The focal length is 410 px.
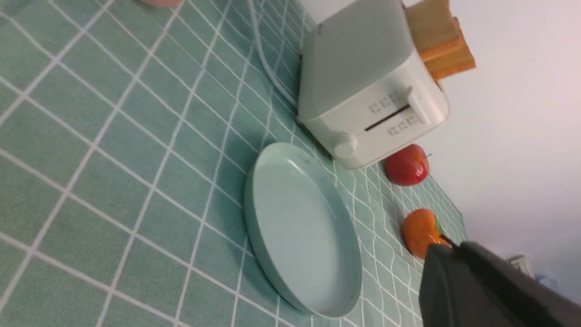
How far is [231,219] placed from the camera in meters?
0.345

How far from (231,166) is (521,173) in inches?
34.25

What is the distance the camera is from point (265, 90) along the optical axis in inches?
19.33

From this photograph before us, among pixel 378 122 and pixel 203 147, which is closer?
pixel 203 147

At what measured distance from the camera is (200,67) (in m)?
0.398

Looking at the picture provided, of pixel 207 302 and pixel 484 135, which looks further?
pixel 484 135

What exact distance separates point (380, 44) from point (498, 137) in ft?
1.883

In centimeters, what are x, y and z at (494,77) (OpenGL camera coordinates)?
(40.5, 18.4, -82.8)

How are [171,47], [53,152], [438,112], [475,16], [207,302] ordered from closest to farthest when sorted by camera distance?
[53,152], [207,302], [171,47], [438,112], [475,16]

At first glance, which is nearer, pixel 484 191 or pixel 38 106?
pixel 38 106

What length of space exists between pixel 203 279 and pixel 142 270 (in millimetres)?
52

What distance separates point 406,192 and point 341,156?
12.99 inches

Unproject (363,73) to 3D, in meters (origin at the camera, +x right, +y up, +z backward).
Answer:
(0.080, 0.109, -0.468)

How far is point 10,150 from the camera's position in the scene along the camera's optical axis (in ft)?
0.705

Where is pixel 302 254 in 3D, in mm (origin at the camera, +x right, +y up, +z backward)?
(9, -84, -402)

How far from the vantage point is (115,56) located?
306 millimetres

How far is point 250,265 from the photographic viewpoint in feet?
1.125

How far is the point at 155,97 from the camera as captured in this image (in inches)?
12.85

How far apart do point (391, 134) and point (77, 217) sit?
1.183 ft

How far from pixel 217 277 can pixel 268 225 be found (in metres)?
0.082

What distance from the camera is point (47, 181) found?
0.226 m

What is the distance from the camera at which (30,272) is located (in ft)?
0.660

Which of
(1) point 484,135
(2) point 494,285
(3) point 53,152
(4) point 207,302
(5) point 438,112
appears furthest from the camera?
(1) point 484,135
